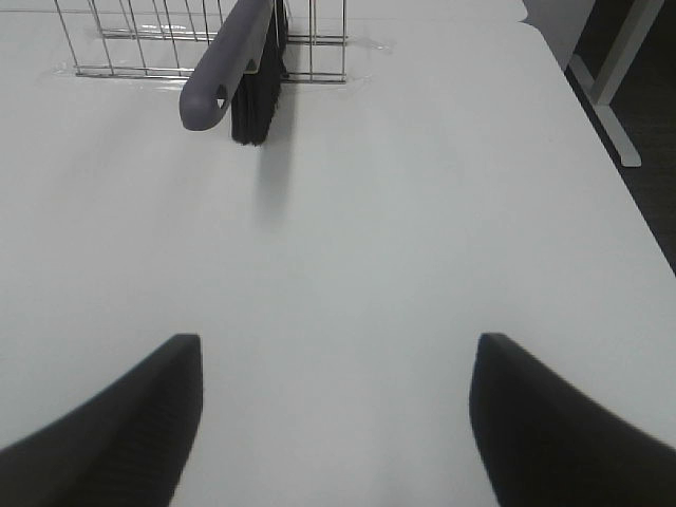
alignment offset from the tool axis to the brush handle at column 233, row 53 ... 7 centimetres left, 6 centimetres up
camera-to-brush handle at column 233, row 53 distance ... 40 centimetres
